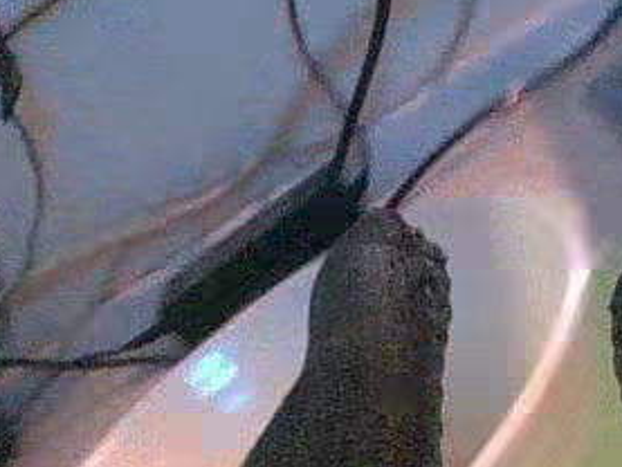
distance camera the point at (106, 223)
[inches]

Roughly 22.5in.

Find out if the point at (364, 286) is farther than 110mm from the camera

No.

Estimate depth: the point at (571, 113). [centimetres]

Looks like 44.1cm.

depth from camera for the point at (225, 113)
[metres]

The depth is 0.540m.

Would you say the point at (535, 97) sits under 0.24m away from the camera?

No.

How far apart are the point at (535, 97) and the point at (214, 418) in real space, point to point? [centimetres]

Around 29.6cm.

